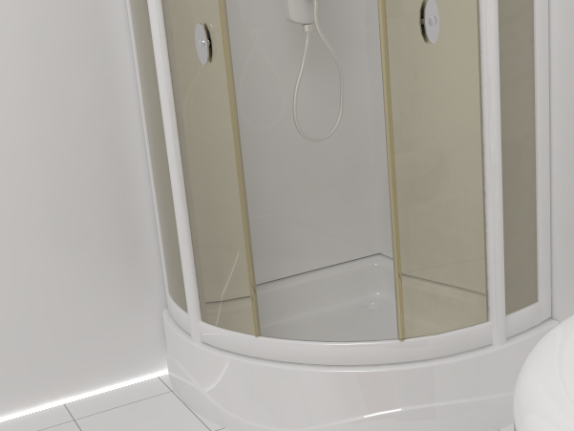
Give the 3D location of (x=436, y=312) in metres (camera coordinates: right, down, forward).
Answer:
(0.39, 0.26, 2.27)

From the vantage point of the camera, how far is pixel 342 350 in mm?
2285

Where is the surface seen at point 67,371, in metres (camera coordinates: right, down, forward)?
(-0.72, 0.51, 2.74)

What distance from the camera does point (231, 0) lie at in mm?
2762

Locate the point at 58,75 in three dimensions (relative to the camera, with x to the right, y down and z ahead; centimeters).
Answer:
(-70, -43, 256)

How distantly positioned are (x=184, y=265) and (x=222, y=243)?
7.2 inches

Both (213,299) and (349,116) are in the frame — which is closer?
(213,299)

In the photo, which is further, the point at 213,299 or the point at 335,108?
the point at 335,108

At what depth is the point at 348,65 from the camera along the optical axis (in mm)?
3015

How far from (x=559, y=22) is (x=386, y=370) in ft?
3.32

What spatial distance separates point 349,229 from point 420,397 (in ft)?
3.17

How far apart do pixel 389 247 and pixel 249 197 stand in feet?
1.92

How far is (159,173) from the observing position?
8.48 ft

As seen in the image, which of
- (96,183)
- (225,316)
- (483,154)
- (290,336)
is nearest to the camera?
(483,154)

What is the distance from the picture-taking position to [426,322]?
7.46 feet

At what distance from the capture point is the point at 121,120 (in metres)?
2.68

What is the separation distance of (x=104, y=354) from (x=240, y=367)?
61cm

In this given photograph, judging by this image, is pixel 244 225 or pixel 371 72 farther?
pixel 371 72

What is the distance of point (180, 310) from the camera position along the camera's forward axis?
264 centimetres

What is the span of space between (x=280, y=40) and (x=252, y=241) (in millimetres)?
692

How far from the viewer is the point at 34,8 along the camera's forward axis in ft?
8.17

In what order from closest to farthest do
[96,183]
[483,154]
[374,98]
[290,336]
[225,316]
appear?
[483,154]
[225,316]
[96,183]
[290,336]
[374,98]

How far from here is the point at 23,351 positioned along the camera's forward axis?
266 cm
